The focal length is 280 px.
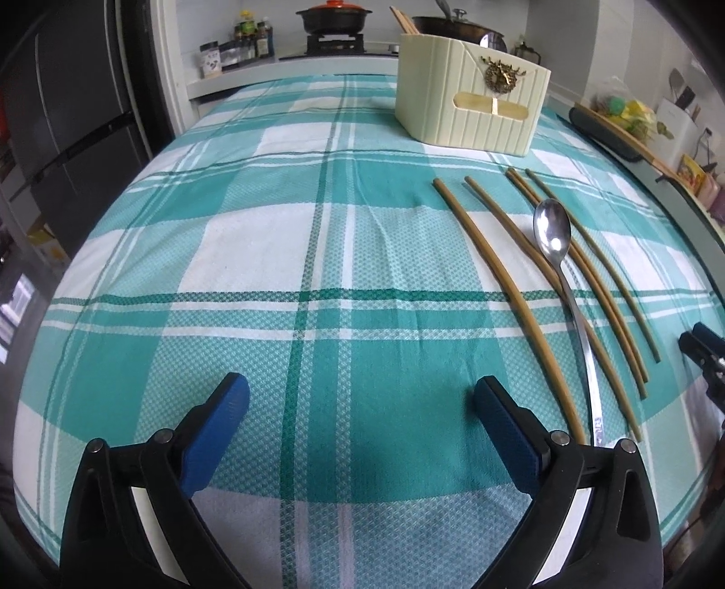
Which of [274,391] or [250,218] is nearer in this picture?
[274,391]

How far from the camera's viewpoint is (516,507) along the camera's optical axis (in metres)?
0.077

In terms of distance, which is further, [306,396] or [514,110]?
[514,110]

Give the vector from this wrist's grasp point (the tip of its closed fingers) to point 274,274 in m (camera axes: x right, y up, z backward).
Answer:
(-0.047, 0.049, -0.017)

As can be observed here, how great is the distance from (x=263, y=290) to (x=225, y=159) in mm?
195

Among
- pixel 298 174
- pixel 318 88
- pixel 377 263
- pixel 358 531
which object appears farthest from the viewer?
pixel 318 88

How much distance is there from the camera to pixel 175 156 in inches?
10.34

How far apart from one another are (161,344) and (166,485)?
0.096 m

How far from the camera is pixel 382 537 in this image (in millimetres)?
74

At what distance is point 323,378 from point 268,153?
0.768ft

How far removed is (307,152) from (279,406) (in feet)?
0.755

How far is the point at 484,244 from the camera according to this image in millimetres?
161

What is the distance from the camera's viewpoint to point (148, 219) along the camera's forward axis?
186 millimetres

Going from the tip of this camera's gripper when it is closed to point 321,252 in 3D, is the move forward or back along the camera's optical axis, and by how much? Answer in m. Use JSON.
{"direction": "forward", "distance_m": 0.027}

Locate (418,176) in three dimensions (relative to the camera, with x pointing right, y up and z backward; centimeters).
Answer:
(4.9, 10.3, -21.5)

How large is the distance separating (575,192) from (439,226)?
0.214m

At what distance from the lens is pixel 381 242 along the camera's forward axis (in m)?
0.163

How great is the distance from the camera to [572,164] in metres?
0.285

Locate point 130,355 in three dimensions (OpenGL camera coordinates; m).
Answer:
(-0.126, -0.031, -0.113)

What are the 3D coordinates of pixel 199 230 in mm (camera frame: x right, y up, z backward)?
(-114, 49, -172)

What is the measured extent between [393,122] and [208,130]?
0.888ft

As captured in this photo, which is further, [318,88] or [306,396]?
[318,88]

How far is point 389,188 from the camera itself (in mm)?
201

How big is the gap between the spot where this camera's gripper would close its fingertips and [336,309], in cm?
3.2

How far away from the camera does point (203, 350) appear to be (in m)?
0.119

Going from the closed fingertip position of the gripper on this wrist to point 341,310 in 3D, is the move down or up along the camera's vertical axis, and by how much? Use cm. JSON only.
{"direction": "up", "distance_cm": 3.0}

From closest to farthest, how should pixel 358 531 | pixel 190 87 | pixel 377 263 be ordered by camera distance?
pixel 358 531 < pixel 377 263 < pixel 190 87
